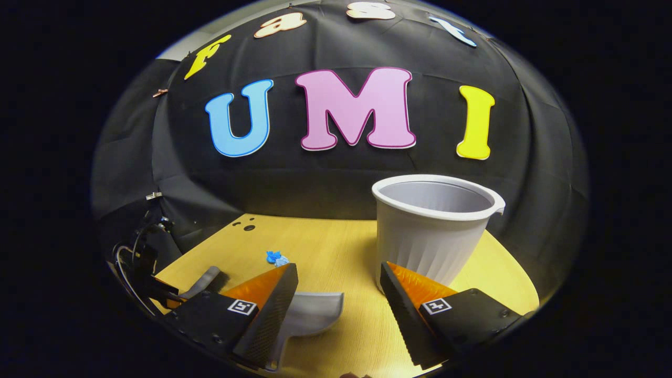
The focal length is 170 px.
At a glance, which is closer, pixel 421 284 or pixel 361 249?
pixel 421 284

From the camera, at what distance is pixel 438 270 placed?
0.195 metres

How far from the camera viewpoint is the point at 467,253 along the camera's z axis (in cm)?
18.1

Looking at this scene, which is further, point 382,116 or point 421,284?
point 382,116

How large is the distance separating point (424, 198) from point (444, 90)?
1.308 feet

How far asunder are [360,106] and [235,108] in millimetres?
450

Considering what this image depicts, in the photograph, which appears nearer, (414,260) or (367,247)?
(414,260)

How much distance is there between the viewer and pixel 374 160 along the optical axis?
49.3 cm

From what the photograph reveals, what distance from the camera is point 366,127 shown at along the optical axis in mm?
445

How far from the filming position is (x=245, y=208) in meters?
0.681

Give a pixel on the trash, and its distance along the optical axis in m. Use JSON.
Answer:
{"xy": [274, 256], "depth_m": 0.415}

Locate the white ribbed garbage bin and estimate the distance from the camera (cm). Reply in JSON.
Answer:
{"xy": [436, 236], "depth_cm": 17.3}

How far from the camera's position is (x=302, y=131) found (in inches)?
19.05

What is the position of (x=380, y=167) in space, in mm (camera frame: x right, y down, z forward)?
(134, -89, 502)

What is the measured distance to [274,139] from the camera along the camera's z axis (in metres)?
0.508

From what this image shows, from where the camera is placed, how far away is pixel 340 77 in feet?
1.267

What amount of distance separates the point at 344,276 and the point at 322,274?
5.5cm

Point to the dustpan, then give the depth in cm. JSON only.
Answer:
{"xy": [315, 310], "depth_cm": 25.3}

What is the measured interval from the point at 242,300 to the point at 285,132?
52.9 centimetres

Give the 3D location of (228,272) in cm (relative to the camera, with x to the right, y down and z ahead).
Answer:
(-30.9, 25.6, 35.1)
